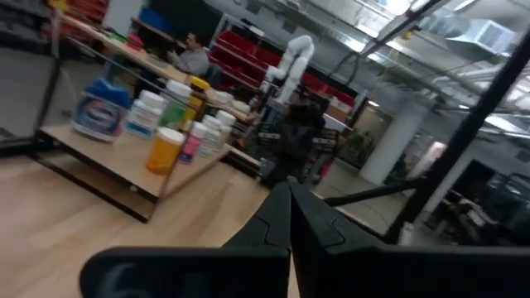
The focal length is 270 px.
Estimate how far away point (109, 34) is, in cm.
255.9
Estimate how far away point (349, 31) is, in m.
4.28
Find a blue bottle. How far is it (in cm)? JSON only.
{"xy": [103, 106], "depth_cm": 40.2}
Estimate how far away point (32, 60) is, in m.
3.31
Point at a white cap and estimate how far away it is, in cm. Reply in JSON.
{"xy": [168, 133], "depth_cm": 41.4}
